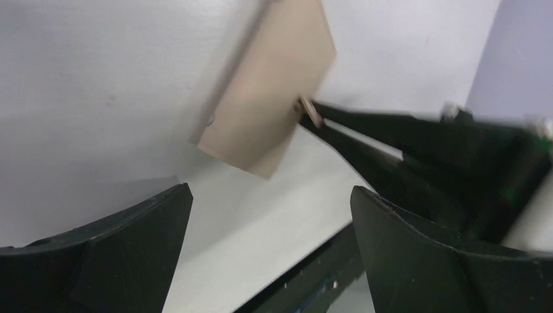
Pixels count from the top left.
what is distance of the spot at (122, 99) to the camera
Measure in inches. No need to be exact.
5 inches
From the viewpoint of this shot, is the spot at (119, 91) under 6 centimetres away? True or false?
False
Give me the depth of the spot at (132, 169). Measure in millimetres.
136 millimetres
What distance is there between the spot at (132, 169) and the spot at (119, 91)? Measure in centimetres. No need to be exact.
4 centimetres
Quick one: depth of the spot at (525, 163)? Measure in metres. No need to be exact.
0.11 metres
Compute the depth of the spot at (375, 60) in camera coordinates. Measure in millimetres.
261 millimetres
